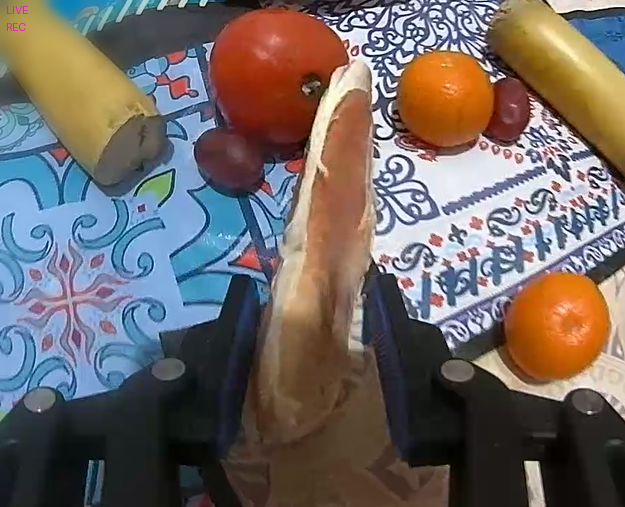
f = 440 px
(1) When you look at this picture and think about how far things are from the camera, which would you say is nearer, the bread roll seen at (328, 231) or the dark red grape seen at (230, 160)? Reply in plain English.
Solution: The bread roll is closer to the camera.
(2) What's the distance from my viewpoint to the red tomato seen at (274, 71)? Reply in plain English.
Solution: The depth is 12.6 cm.
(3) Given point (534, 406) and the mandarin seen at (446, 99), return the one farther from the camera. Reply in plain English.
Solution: I think the mandarin seen at (446, 99).
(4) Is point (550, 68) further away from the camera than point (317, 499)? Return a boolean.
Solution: true
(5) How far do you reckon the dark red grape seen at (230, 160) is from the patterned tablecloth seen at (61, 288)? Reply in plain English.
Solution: Estimated: 7.2 cm.
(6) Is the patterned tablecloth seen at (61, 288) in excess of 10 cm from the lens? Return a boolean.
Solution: true
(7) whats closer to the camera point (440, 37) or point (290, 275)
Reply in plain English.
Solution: Point (290, 275) sits closer.
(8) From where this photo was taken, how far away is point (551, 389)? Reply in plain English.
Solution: 12.6 cm.
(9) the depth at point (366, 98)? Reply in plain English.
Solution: Its depth is about 12.9 cm.
